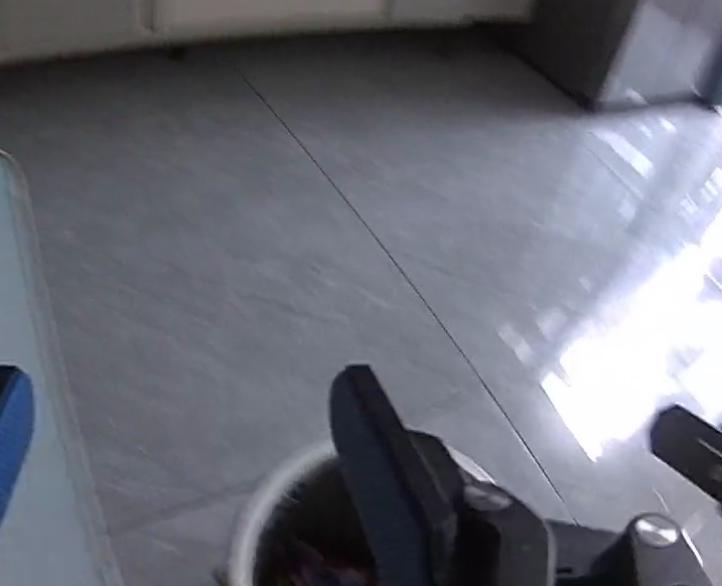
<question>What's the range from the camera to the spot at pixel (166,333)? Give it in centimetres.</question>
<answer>Roughly 82.6 centimetres</answer>
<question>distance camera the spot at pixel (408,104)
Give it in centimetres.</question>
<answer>Roughly 143.4 centimetres</answer>
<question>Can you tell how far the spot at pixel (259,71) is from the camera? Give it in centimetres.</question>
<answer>Roughly 135.7 centimetres</answer>
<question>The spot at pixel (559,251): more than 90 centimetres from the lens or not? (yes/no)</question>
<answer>Yes</answer>
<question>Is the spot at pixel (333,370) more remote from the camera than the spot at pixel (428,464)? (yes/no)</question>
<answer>Yes</answer>
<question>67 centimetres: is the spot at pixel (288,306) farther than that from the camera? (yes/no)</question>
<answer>Yes</answer>
